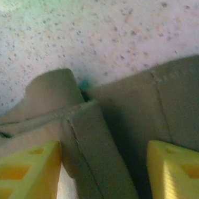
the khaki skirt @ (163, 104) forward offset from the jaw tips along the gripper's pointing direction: 0.9 cm
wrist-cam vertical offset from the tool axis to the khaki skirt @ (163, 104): 1.9 cm up
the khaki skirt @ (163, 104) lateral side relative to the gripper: right
